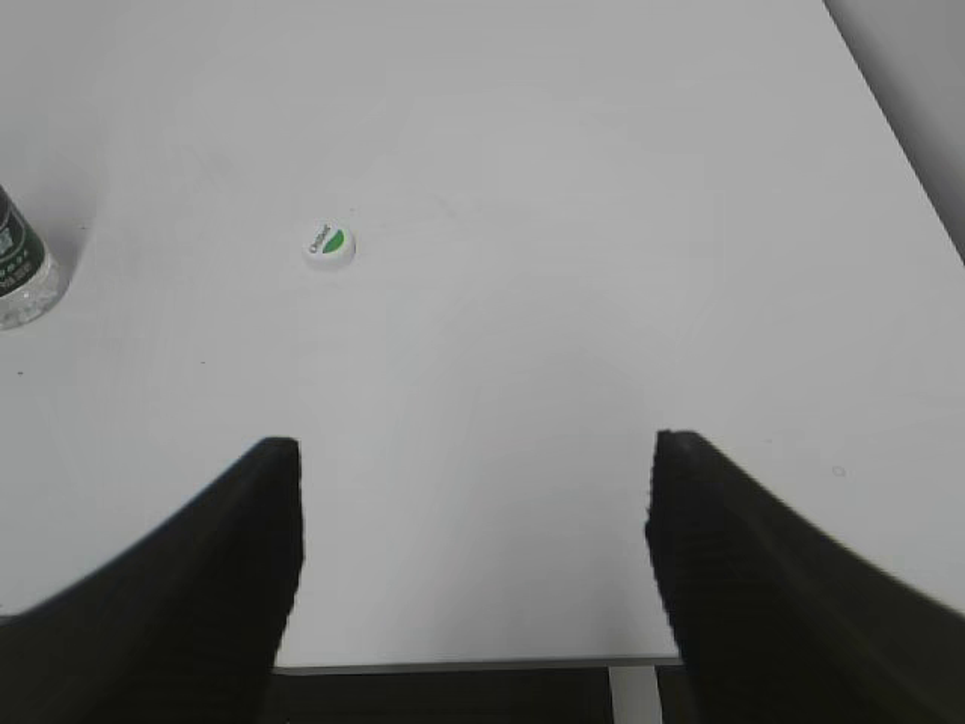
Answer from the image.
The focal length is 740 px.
The side of the gripper that the bottle at pixel (20, 273) is on is the left.
The depth of the cap at pixel (330, 243) is 459 mm.
The side of the gripper that the cap at pixel (330, 243) is on is the left.
Along the gripper's pointing direction, the bottle at pixel (20, 273) lies ahead of the fingertips by 296 mm.
